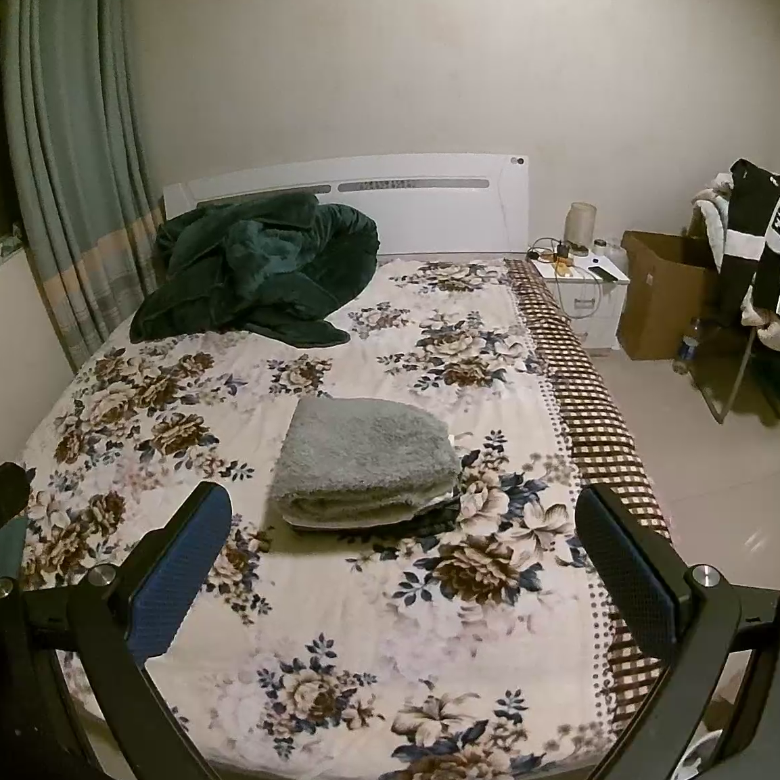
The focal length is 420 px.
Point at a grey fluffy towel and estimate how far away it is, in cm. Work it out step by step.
Position in the image: (367, 459)
Edge pixels: (277, 459), (459, 471)
Size in the image = sqrt((459 - 277)**2 + (471 - 459)**2) = 182 px
True size ~ 30.2 cm
Depth = focal length * true size / size in the image = 420 * 30.2 / 182 = 69.7 cm
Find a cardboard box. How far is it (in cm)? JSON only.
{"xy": [661, 293], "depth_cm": 165.5}
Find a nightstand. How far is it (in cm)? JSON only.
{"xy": [590, 286], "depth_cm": 168.8}
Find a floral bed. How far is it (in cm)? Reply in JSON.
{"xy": [188, 381], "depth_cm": 112.0}
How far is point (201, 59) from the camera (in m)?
1.35
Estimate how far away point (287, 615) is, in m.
0.61
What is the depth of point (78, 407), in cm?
101.9
